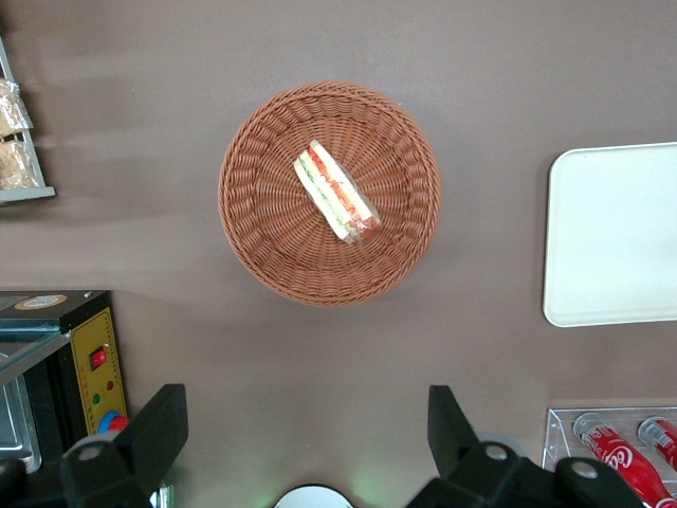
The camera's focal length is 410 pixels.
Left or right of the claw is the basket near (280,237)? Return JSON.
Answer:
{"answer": "left"}
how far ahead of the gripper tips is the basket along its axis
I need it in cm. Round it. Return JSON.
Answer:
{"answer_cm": 44}
